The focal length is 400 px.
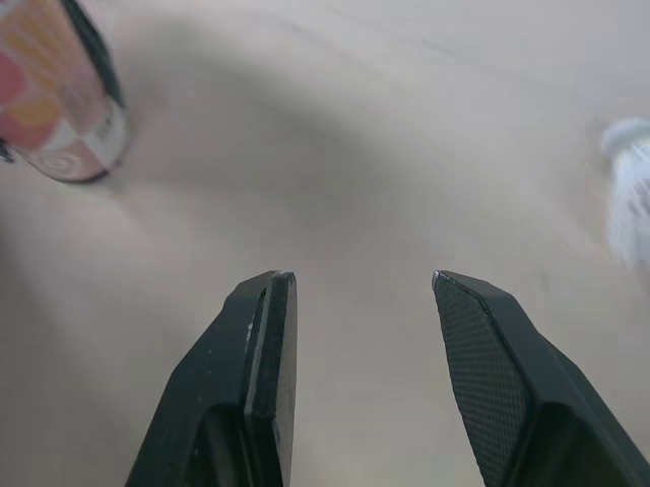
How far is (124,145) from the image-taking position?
26.3 cm

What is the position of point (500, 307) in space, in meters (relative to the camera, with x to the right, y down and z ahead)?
(0.032, 0.012, 0.074)

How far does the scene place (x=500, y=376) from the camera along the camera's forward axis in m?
0.07

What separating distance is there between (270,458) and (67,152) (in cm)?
23.8

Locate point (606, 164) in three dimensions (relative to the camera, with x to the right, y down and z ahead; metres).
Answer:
(0.166, -0.047, 0.232)

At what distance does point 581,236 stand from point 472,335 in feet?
0.55

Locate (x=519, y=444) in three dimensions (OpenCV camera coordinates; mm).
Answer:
(30, 32, 62)

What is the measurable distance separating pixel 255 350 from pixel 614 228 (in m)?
0.22

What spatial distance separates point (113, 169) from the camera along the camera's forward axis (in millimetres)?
257

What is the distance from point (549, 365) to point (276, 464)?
0.05m

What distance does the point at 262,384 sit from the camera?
0.06 meters

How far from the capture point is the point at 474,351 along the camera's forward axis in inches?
3.04

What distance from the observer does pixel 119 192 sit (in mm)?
246

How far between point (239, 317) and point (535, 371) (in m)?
0.05

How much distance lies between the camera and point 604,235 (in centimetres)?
20.8

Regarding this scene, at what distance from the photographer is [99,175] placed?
0.823ft

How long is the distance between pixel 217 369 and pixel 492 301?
5.1 cm

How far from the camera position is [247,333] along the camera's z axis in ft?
0.22
